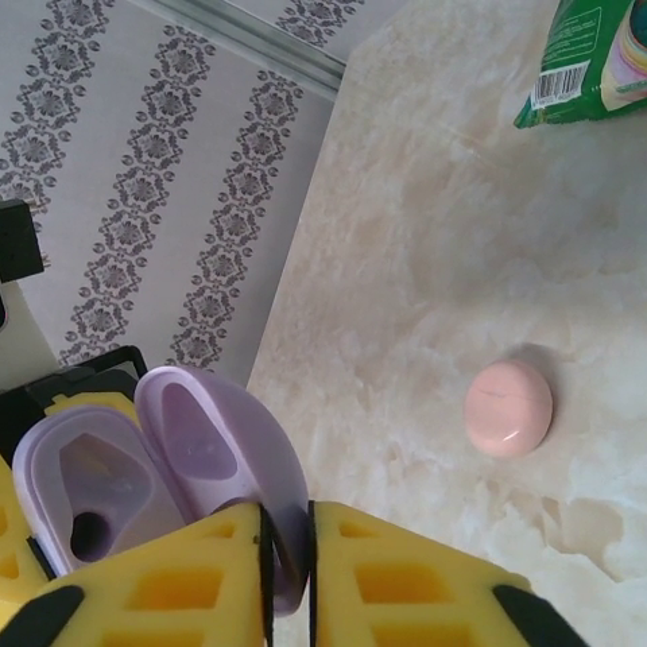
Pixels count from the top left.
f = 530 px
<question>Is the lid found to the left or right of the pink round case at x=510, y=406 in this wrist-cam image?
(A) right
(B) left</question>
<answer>(B) left</answer>
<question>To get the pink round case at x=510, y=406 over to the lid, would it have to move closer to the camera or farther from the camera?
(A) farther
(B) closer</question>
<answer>(B) closer</answer>
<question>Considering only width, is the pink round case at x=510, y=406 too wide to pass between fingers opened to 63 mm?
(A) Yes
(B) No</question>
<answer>(B) No</answer>
